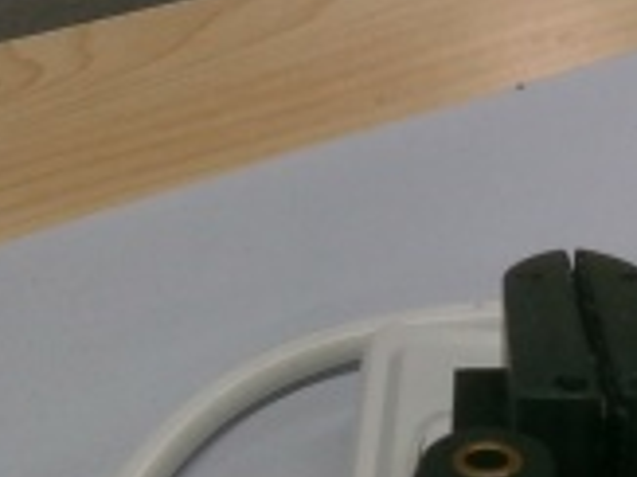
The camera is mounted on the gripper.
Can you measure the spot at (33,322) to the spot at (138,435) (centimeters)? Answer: Approximately 3 cm.
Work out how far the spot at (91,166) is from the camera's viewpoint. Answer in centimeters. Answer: Approximately 23 cm.
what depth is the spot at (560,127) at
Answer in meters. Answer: Approximately 0.19 m.
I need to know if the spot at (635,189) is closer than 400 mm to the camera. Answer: Yes.
